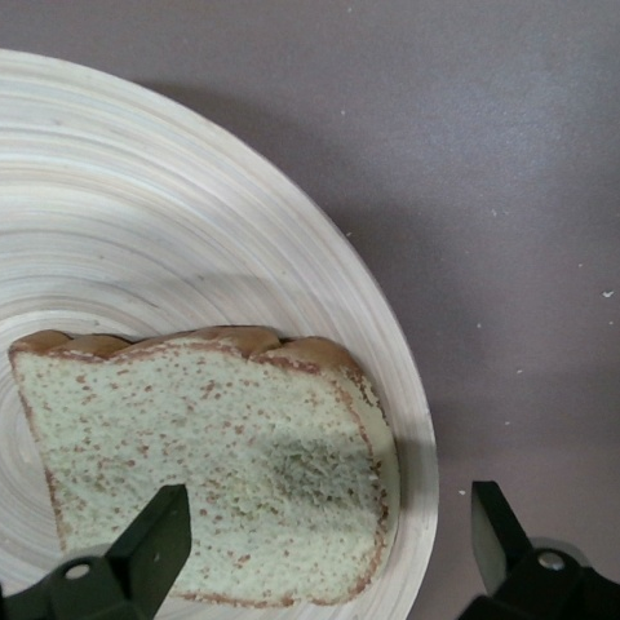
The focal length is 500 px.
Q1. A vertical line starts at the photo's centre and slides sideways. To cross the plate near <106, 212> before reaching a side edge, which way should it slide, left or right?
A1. Left

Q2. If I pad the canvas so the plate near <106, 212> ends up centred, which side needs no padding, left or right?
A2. Right

